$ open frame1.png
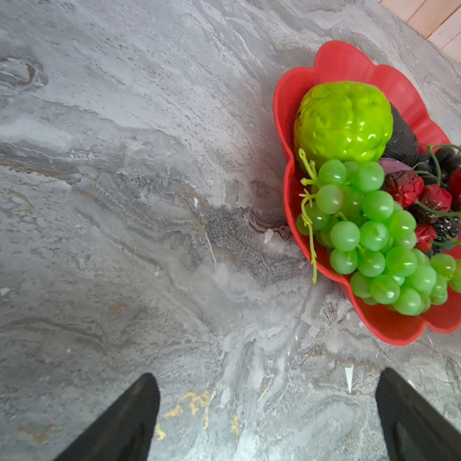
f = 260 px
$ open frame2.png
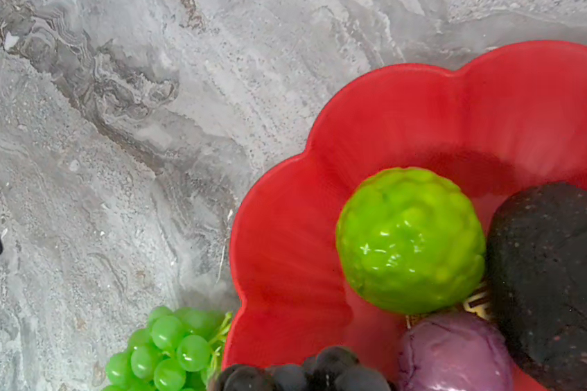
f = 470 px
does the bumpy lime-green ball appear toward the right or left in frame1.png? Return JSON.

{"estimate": "right"}

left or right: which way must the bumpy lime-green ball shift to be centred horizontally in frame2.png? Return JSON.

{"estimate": "left"}

